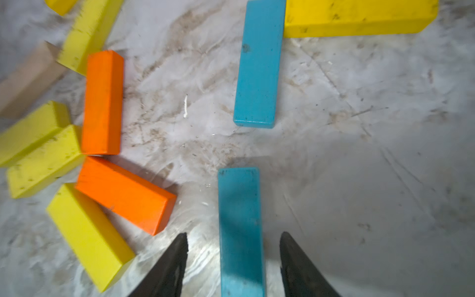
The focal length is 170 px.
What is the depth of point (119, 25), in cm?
17.2
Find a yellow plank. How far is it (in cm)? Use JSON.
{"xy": [354, 17], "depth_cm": 11.0}
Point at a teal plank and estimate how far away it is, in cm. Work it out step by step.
Position in the image: (240, 206)
Opposite edges: (219, 233), (261, 231)
Apparent size = √((261 − 219)² + (233 − 231)²) = 42 px
True size ≈ 2.9 cm
Depth = focal length × true size ÷ apparent size = 170 × 2.9 ÷ 42 = 11.7 cm
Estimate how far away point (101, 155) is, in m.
0.160
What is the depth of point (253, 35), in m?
0.123
